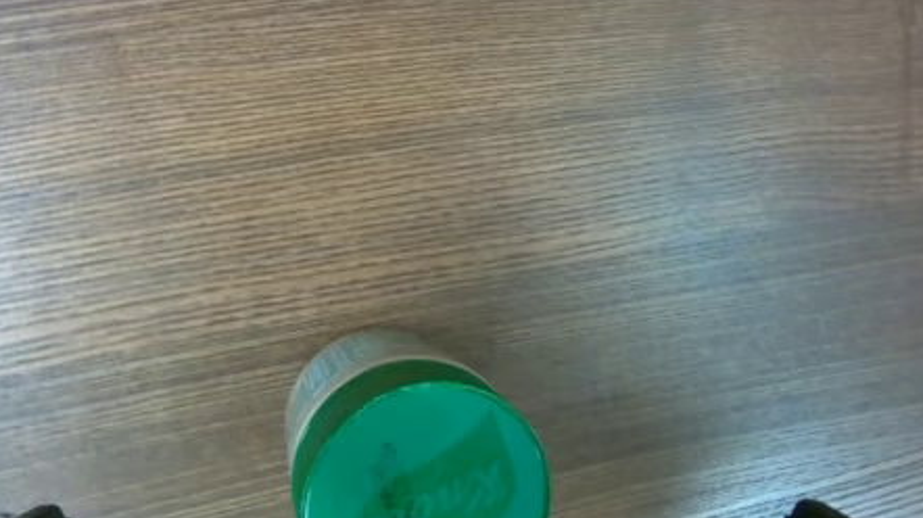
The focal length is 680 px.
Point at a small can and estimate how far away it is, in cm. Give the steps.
Pixel: (414, 448)
Endpoints: (293, 478), (548, 478)
Apparent size = 548 − 293 = 255 px
Real size ≈ 6.6 cm
Distance from the camera = focal length × real size ÷ apparent size = 680 × 6.6 ÷ 255 = 17.6 cm
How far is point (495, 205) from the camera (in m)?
0.25
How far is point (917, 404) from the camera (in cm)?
30.9
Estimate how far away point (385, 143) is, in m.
0.24
